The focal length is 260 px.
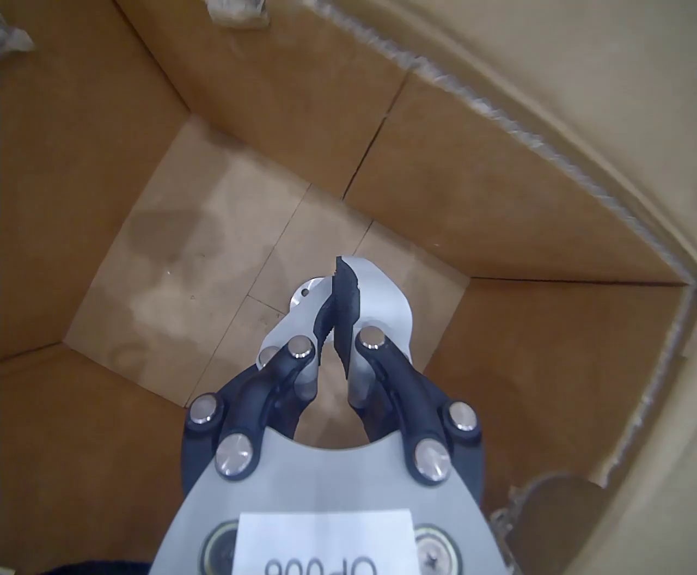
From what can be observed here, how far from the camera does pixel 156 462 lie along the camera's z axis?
163 mm

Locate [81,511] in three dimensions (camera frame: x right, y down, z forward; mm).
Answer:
(-124, 113, 112)

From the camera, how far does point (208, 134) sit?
0.692 feet

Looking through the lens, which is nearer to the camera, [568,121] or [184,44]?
[568,121]

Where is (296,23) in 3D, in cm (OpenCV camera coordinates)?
(-1.3, -8.2, 7.9)

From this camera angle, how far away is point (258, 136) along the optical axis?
0.592 ft

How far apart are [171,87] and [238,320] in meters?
0.18

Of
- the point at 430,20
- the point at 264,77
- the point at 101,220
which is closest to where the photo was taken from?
the point at 430,20

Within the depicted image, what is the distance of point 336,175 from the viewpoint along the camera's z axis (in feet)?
0.57

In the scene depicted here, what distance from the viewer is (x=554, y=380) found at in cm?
13.0

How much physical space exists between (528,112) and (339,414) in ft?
0.79

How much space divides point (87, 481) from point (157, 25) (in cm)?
23.2

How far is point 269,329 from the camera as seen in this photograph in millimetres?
226

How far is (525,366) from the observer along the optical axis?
5.90 inches

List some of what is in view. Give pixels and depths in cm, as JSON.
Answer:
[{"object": "bare box floor", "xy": [206, 261], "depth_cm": 21.9}]

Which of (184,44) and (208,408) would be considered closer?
(208,408)

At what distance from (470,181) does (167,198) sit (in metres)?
0.23

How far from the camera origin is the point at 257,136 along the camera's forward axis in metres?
0.18
